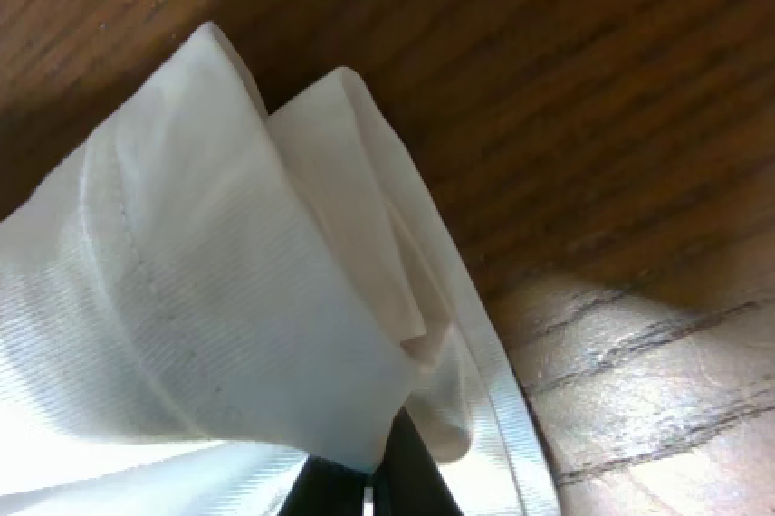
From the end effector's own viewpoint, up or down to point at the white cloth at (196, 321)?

Up.

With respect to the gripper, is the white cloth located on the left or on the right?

Left.

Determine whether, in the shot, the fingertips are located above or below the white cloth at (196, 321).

Below.

